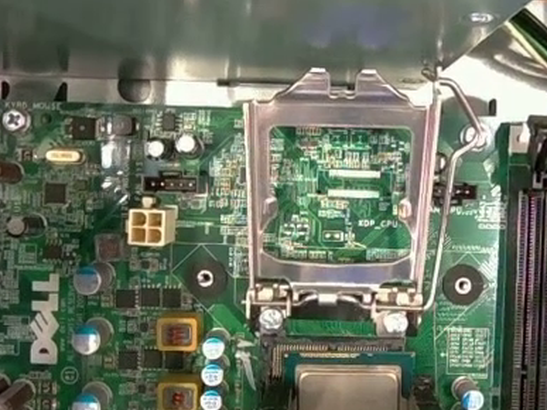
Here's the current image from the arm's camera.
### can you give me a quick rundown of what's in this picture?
it's a close-up looking down at a green dell computer board covered in small components. a silver metal cpu bracket is flipped open in the middle, with a processor below it at the bottom edge. there's a plain grey metal panel along the top and dark memory slots on the right.

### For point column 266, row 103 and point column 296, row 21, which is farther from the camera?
Point column 266, row 103

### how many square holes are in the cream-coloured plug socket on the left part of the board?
four holes

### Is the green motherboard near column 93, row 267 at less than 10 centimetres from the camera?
No

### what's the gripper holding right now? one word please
nothing

